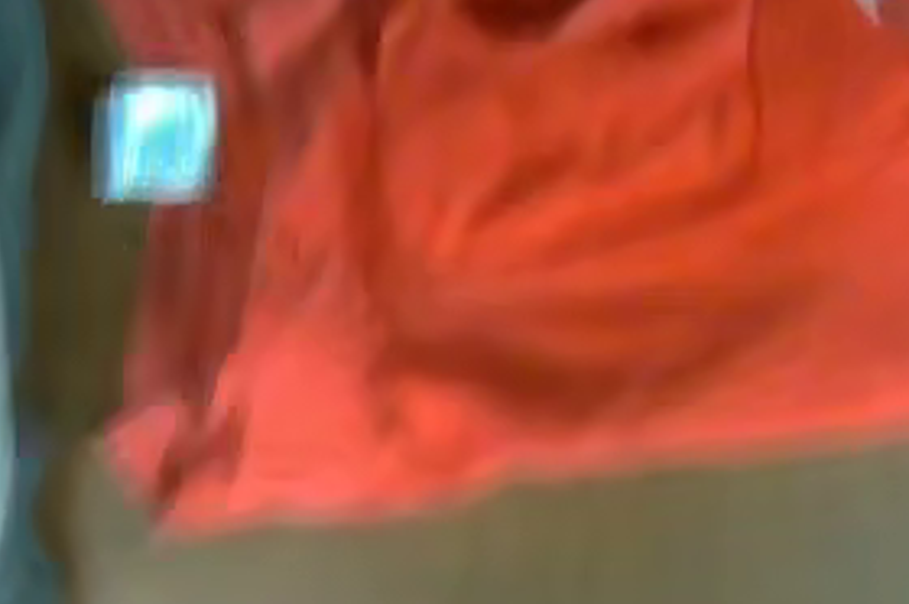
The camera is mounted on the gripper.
the small white neck label width: 45 mm
